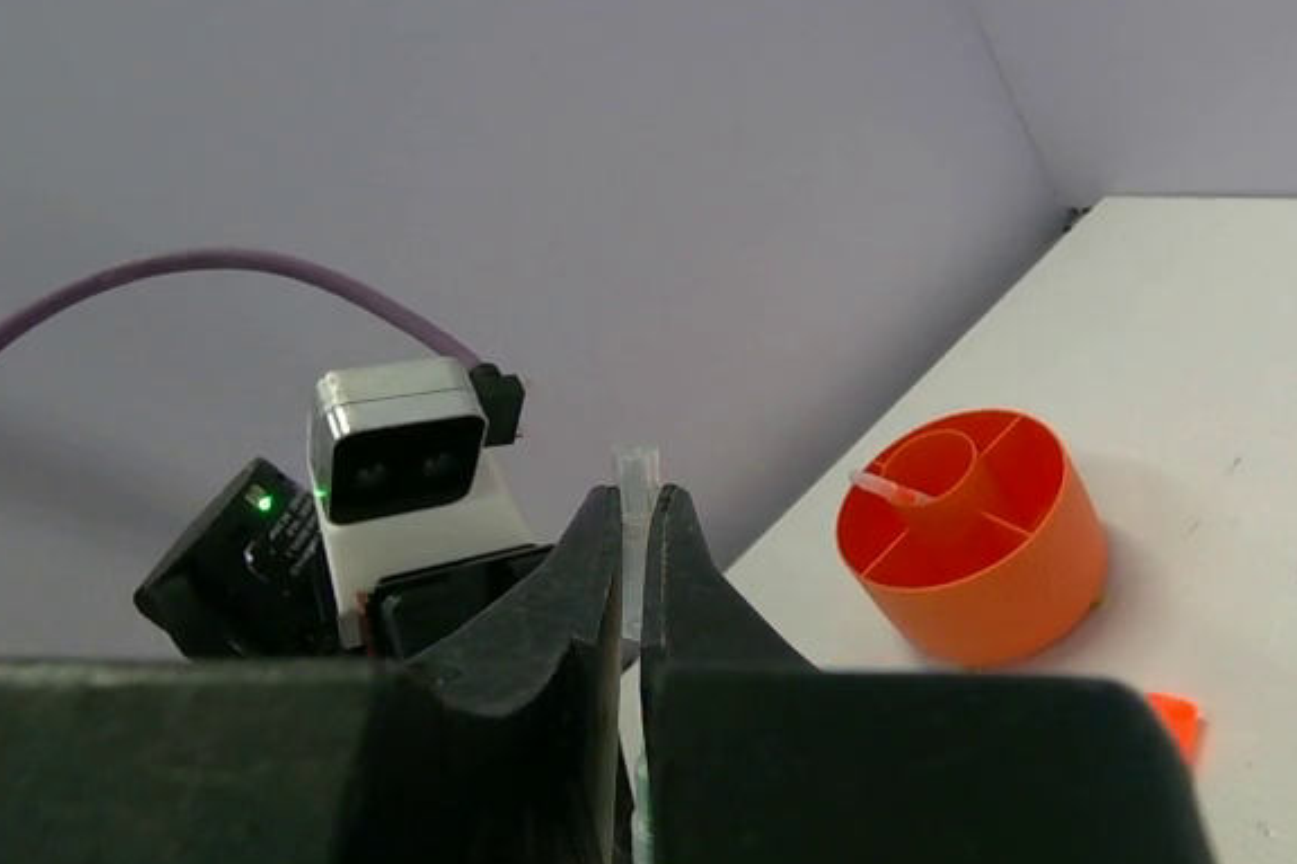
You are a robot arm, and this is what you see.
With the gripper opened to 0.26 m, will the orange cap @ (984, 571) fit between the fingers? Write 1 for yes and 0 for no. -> 1
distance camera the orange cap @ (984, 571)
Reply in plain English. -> About 0.480 m from the camera.
